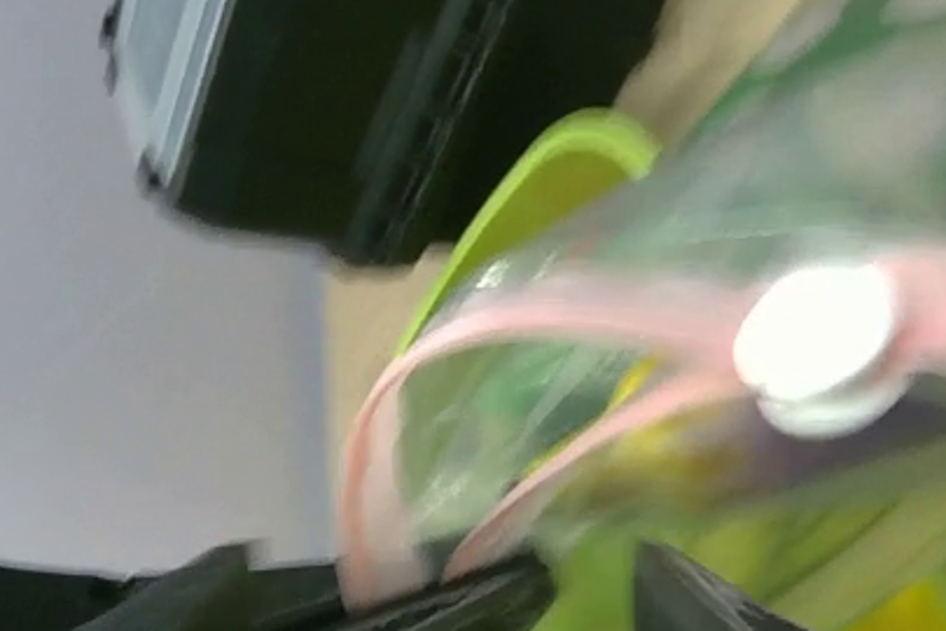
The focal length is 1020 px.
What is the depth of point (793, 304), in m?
0.121
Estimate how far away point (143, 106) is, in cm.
48.2
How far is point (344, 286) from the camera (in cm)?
76.6
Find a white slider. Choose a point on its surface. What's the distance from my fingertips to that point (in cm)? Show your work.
Where the fingertips would meet: pixel (436, 564), depth ≈ 14.6 cm
White slider: pixel (816, 335), depth ≈ 11.6 cm
Forward = object depth - fingertip depth = 11.6 - 14.6 = -3.0 cm
Right of the fingertips ≈ 4.4 cm
Down from the fingertips ≈ -3.4 cm
Total distance = sqrt(forward^2 + right^2 + down^2) = sqrt((-3.0)^2 + 4.4^2 + (-3.4)^2) = 6.3 cm
